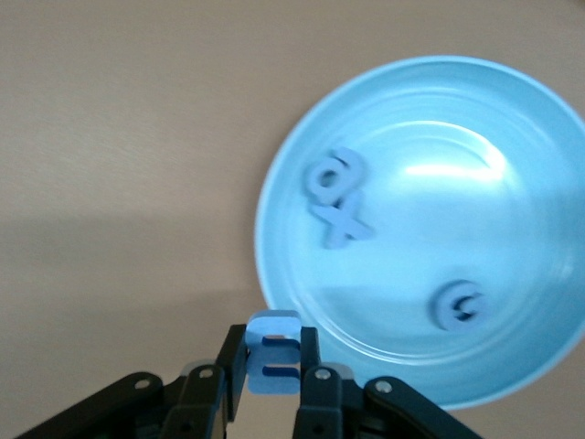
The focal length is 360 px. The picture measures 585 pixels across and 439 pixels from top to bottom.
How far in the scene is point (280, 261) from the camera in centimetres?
20.7

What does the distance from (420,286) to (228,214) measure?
0.421 ft

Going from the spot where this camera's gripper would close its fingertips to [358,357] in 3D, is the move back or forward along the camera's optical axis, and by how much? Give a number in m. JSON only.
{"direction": "forward", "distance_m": 0.052}

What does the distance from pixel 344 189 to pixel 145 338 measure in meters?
0.160

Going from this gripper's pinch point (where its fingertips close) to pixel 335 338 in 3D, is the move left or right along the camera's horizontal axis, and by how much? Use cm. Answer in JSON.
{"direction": "right", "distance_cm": 3.4}

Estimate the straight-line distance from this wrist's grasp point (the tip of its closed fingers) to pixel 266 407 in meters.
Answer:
0.094

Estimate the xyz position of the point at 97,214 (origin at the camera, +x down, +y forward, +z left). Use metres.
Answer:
(-0.006, 0.223, 0.126)

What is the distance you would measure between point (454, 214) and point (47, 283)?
10.34 inches

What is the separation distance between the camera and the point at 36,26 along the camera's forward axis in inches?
8.34

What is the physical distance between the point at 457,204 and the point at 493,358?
96 mm

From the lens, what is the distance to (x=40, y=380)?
0.774 feet

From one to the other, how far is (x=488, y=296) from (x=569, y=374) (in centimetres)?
7.9

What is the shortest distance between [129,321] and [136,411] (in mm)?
143

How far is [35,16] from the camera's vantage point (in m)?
0.211

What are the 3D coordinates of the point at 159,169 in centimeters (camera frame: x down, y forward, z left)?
(-3.3, 22.0, 8.4)

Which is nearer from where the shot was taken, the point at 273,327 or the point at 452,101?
the point at 273,327

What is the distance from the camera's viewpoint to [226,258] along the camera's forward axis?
0.737 feet

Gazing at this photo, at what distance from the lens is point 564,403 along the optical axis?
0.231 metres

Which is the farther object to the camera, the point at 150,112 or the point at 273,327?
the point at 150,112

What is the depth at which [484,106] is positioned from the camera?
0.655ft

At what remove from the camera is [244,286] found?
0.227m

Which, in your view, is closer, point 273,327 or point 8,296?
point 273,327

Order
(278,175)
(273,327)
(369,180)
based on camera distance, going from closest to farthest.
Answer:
1. (273,327)
2. (278,175)
3. (369,180)

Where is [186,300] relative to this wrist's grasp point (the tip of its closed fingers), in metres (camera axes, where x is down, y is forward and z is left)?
(-0.013, 0.064, 0.060)

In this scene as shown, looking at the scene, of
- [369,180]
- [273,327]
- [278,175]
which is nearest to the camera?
[273,327]

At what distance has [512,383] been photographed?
204 millimetres

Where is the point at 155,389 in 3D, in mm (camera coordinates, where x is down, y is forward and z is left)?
(51, 108, 43)
